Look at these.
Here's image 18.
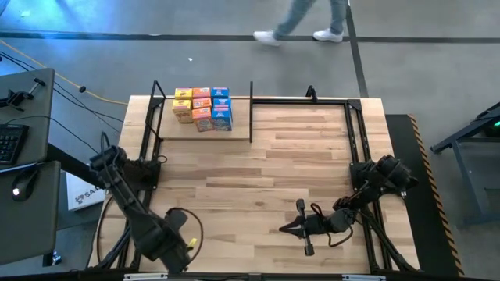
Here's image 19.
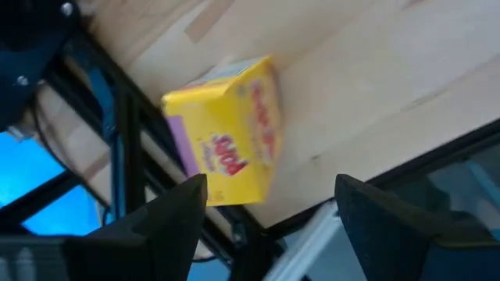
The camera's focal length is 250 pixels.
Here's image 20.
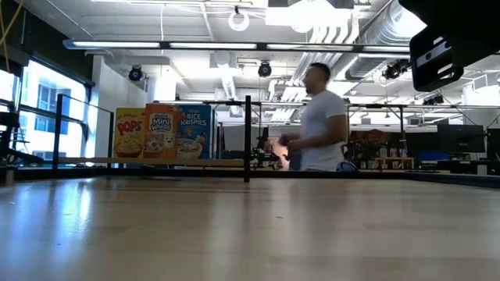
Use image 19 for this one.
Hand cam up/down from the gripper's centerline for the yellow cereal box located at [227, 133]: Up
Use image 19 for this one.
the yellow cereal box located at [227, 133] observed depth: 0.130 m
